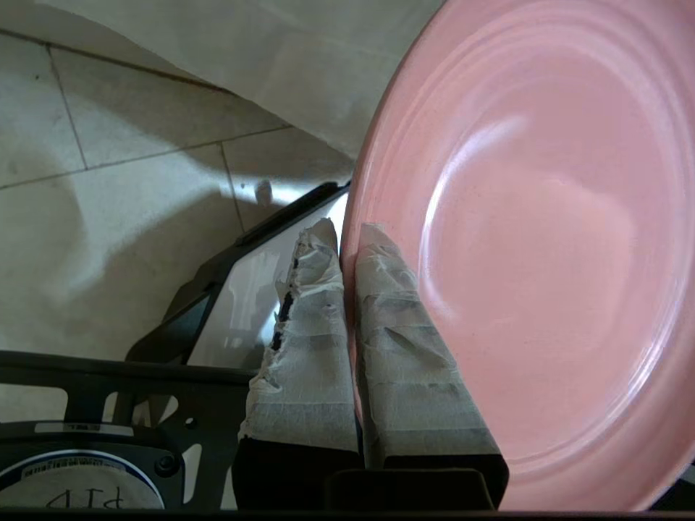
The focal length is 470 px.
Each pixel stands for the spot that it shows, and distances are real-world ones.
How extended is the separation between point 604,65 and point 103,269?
607 mm

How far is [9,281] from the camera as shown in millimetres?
556

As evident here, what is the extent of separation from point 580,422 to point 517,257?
0.074 meters

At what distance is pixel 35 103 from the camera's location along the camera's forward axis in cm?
54.7

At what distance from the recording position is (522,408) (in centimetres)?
18.4

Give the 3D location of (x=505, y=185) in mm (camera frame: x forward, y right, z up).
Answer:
(168, 54, 26)

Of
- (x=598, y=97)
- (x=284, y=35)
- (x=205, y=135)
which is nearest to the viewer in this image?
(x=598, y=97)

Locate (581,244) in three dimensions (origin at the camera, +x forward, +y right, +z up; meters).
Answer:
(0.185, 0.088, 0.006)

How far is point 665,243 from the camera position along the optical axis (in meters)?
0.200

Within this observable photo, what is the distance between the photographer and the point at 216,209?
0.667 metres

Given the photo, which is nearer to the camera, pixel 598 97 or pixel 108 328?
pixel 598 97

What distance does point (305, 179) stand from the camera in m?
0.727

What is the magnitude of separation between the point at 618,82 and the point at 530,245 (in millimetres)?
64

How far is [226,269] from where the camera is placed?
46.9 centimetres

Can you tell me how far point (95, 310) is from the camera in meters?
0.605

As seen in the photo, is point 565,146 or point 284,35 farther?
point 284,35

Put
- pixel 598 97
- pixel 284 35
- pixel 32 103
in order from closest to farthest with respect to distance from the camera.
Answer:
pixel 598 97, pixel 284 35, pixel 32 103

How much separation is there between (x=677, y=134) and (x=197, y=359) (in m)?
0.416

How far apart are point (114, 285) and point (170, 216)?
0.395 feet

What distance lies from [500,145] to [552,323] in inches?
2.82

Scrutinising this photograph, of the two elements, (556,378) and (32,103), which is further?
(32,103)

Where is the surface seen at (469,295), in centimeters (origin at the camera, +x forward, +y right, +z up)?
(17.1, 4.3, -1.2)

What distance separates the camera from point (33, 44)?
539 mm
